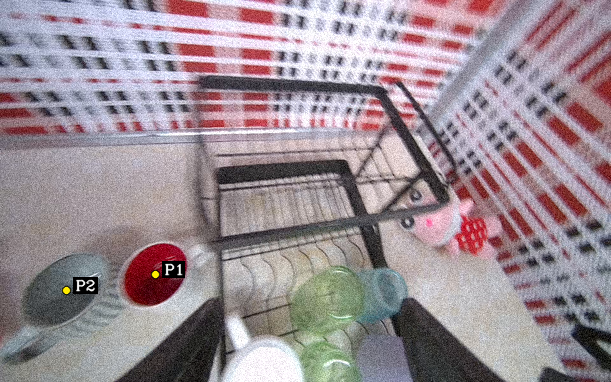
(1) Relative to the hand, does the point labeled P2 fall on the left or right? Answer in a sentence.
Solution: It's left for the point labeled P2.
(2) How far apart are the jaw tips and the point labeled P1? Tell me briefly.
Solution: 35.3 cm from the fingertips.
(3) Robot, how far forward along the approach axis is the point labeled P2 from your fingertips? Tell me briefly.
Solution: Roughly 14.5 cm.
